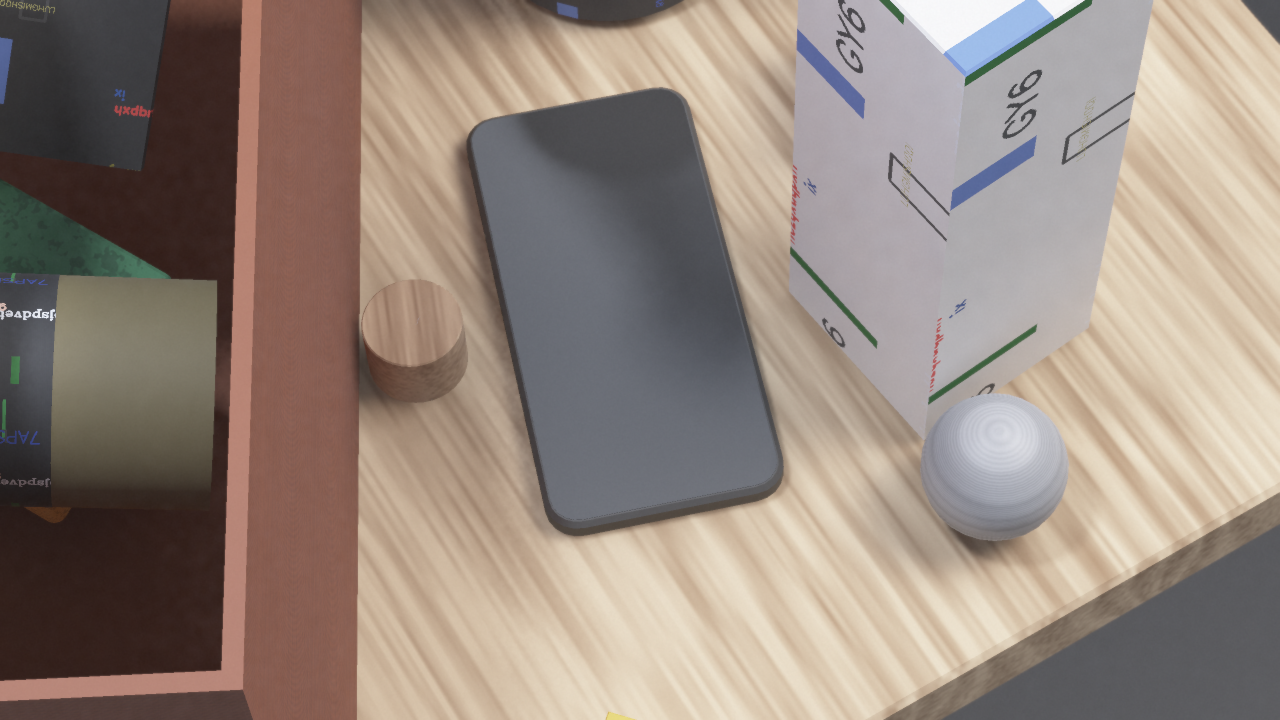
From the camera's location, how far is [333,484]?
0.842 meters

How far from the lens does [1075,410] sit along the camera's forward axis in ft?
3.016

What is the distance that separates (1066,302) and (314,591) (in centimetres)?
25.5

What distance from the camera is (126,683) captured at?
0.642m

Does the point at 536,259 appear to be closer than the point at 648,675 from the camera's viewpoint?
No

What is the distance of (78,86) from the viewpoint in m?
0.820

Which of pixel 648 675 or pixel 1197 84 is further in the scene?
pixel 1197 84

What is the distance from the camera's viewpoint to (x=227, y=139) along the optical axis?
973 mm

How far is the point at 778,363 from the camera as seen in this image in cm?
93.0

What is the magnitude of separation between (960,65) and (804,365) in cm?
19.4

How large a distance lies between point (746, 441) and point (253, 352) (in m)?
0.254

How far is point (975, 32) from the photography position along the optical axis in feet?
2.487

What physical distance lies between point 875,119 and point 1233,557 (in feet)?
3.092

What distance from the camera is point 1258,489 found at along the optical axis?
90.5 centimetres

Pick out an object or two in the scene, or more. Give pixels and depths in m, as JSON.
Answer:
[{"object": "cylinder", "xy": [415, 340], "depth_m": 0.911}, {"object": "ball", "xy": [994, 467], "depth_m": 0.865}]

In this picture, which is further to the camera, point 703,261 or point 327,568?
point 703,261

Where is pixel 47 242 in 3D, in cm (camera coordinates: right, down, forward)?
(-16.1, -3.2, 83.0)

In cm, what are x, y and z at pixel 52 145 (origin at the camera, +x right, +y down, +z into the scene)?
(-15.9, -5.8, 82.6)
